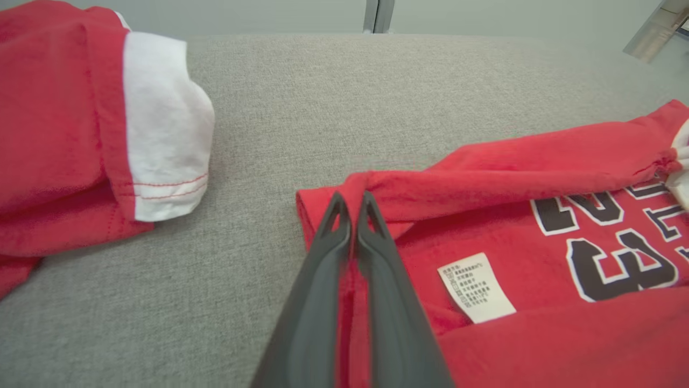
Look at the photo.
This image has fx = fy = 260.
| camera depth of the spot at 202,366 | 10.5 centimetres |
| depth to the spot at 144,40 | 11.1 centimetres |
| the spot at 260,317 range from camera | 11.8 centimetres |
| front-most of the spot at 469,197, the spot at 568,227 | The spot at 469,197 |
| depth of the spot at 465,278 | 13.5 centimetres |
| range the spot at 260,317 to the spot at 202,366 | 2.8 centimetres |
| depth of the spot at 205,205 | 14.7 centimetres |
